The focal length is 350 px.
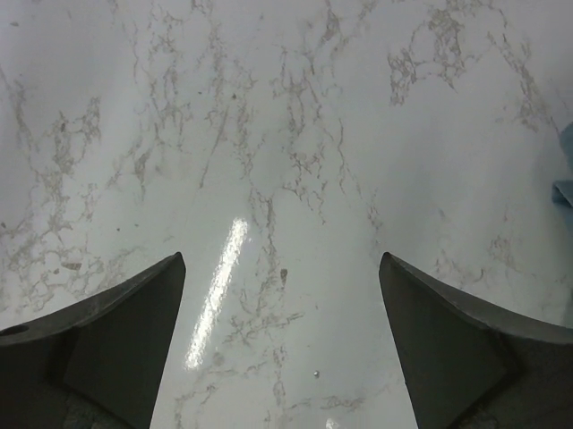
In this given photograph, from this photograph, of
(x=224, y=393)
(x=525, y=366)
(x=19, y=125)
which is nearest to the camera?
(x=525, y=366)

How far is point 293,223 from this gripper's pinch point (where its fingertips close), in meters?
0.181

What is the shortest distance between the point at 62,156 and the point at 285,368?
1.091 feet

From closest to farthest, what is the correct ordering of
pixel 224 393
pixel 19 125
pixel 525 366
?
1. pixel 525 366
2. pixel 224 393
3. pixel 19 125

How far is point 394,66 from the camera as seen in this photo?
313mm

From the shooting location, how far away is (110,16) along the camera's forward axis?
0.381 metres

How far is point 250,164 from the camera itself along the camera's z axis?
340 millimetres

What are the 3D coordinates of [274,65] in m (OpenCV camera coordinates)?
(-0.010, -0.145, 0.338)

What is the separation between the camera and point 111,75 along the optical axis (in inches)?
14.89

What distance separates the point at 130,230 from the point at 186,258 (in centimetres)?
7.2

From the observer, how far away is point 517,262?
28.7 centimetres

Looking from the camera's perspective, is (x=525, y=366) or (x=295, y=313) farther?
(x=295, y=313)

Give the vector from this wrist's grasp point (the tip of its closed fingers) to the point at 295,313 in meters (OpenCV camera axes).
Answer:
(0.012, 0.071, 0.177)

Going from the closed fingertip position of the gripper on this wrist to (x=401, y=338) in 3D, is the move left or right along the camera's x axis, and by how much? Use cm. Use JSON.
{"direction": "right", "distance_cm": 4.3}

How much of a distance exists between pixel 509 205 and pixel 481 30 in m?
0.152

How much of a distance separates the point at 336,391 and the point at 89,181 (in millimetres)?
332

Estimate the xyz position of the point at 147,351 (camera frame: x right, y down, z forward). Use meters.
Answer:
(-0.043, 0.043, 0.110)

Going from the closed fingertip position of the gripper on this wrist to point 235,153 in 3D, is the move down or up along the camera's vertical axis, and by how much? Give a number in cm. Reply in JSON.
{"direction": "up", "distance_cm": 8.2}

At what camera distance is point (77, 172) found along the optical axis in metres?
0.385

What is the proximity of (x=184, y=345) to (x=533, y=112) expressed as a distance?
380 mm

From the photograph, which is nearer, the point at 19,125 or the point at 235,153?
the point at 235,153

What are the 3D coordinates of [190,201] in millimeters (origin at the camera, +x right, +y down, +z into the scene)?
(-95, -14, 353)

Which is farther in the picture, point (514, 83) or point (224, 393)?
point (224, 393)

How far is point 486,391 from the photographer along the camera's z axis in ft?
0.234

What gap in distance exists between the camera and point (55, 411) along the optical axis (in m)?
0.068

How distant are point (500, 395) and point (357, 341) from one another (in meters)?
0.259

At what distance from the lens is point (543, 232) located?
28.3 centimetres
